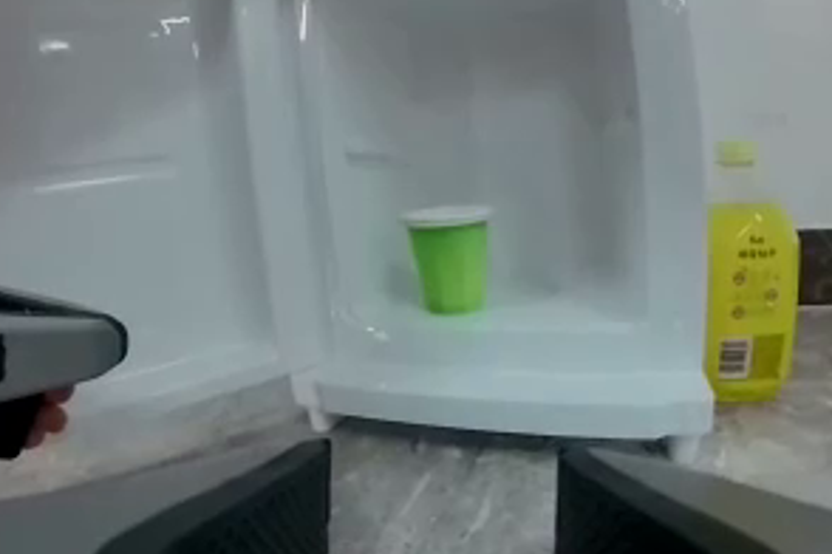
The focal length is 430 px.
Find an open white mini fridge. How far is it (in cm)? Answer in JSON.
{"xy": [482, 12], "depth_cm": 39.4}
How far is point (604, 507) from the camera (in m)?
0.070
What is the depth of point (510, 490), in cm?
23.7
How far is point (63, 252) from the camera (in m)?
0.240
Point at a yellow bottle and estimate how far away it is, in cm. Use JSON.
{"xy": [751, 301], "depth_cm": 26.5}
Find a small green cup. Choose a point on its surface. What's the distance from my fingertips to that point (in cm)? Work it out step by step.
Where the fingertips would meet: pixel (416, 445), depth ≈ 10.7 cm
Small green cup: pixel (448, 258), depth ≈ 32.6 cm
Ahead = object depth − fingertip depth = 32.6 − 10.7 = 21.9 cm
Right of the fingertips ≈ 1.1 cm
Down from the fingertips ≈ -4.2 cm
Distance = √(ahead² + right² + down²) = √(21.9² + 1.1² + (-4.2)²) = 22.3 cm
